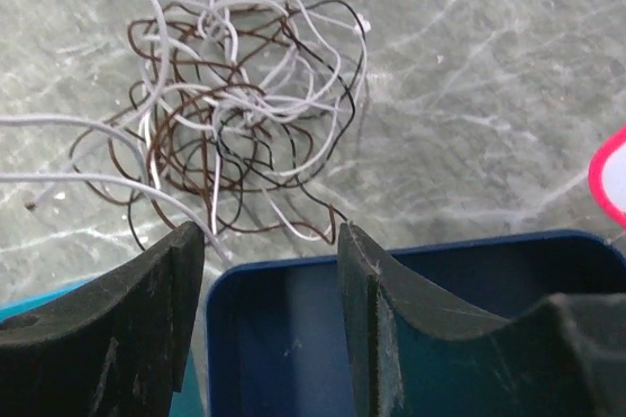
How far are the pincers' tips from the navy tray located at column 278, row 359, in mm? Number only. 143
